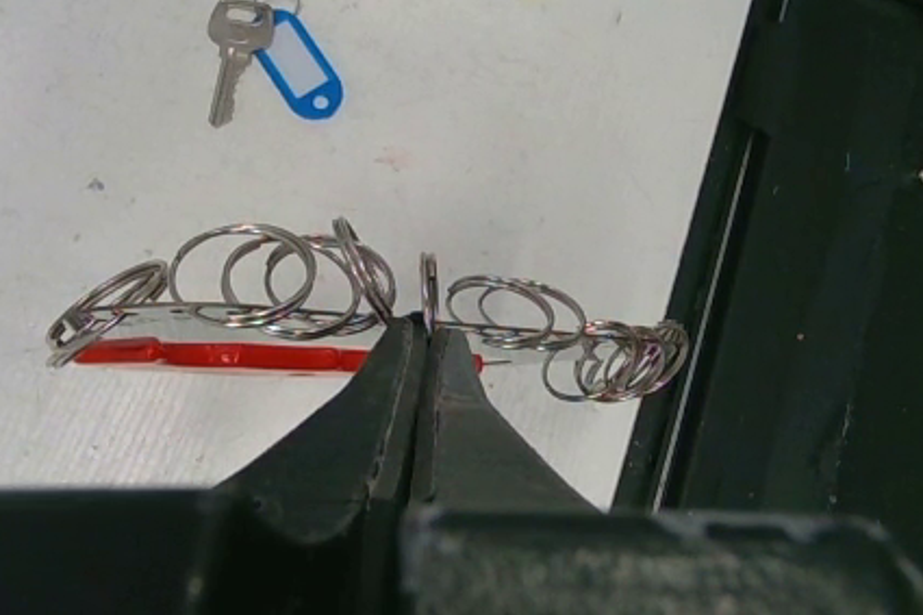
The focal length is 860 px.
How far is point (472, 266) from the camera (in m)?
0.332
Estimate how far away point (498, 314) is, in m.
0.328
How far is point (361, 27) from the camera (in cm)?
34.4
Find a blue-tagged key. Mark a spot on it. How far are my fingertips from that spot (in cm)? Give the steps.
Where the fingertips would meet: pixel (429, 345), depth: about 14.9 cm
Blue-tagged key: pixel (296, 64), depth: about 33.4 cm
Ahead = object depth - fingertip depth = 33.4 - 14.9 = 18.5 cm
Right of the fingertips: about -5.8 cm
Down from the fingertips: about -8.8 cm
Total distance = sqrt(ahead^2 + right^2 + down^2) = sqrt(18.5^2 + (-5.8)^2 + (-8.8)^2) = 21.3 cm
